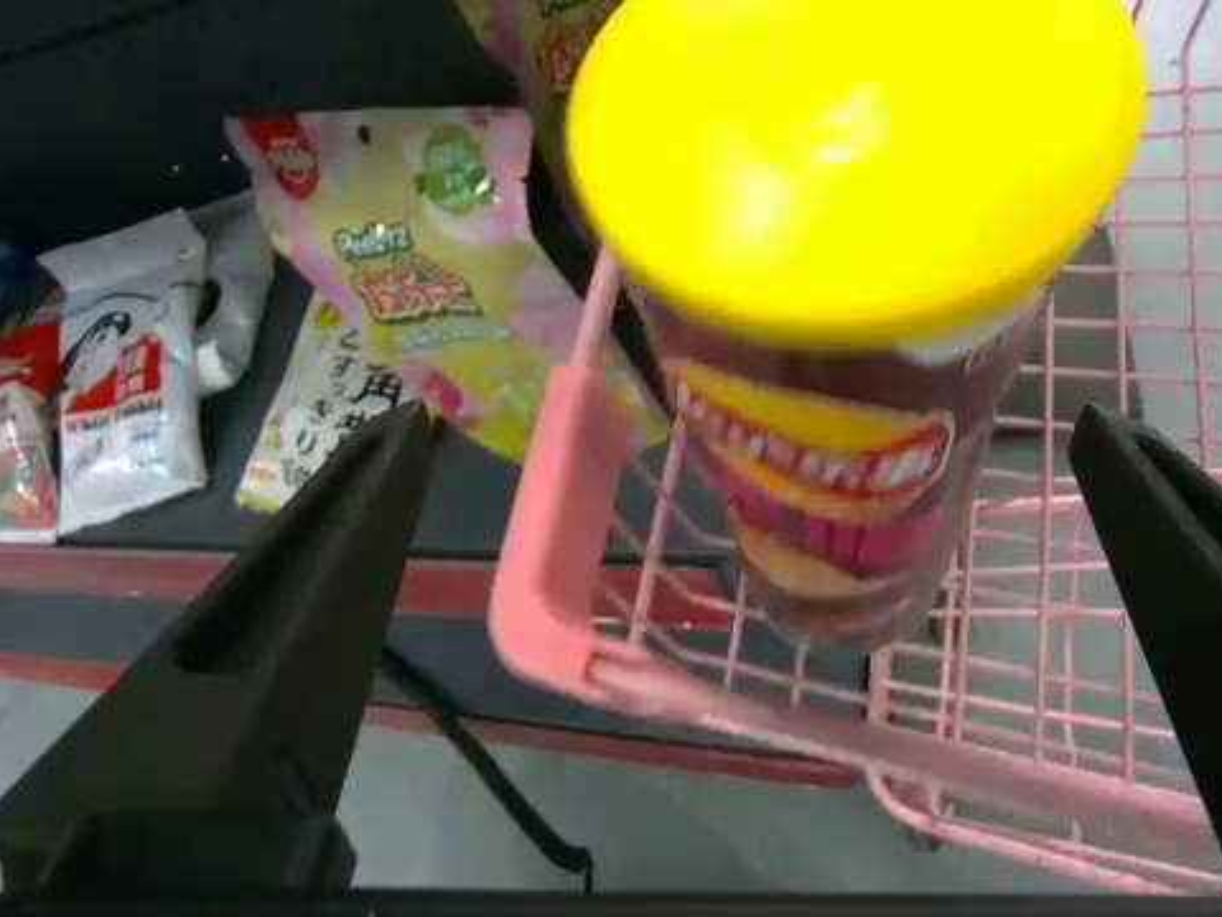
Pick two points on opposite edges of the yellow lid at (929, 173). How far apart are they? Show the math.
Actual size ≈ 6.3 cm
Edge pixels: (574, 173), (1121, 173)
Apparent size = 1121 − 574 = 547 px
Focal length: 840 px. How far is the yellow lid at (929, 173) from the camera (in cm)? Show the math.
Distance = focal length × actual size / apparent size = 840 × 6.3 / 547 = 9.7 cm
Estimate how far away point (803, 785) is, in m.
0.832
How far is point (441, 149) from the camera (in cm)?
32.1
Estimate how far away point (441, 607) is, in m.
0.512
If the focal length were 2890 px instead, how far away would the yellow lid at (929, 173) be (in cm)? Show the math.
Distance = focal length × actual size / apparent size = 2890 × 6.3 / 547 = 33.3 cm
